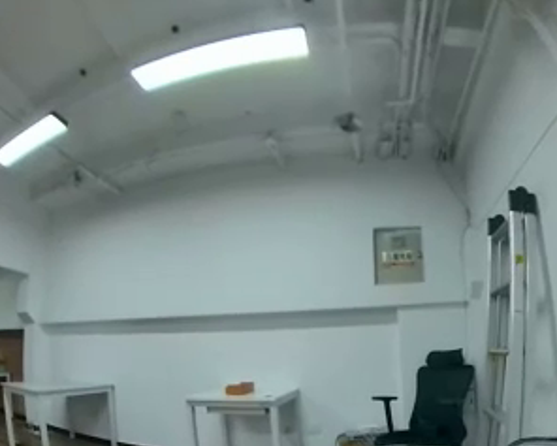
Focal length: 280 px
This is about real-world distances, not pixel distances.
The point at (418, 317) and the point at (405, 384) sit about 0.62 m from each other.
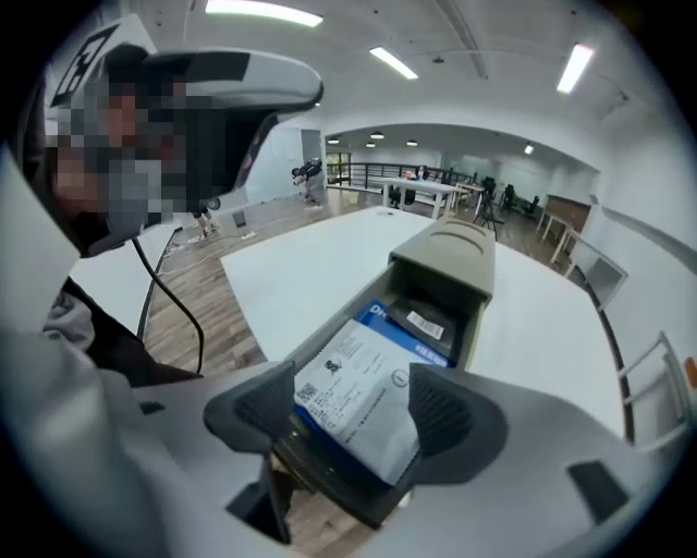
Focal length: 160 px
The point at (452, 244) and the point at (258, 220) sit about 3.64 m from each other.
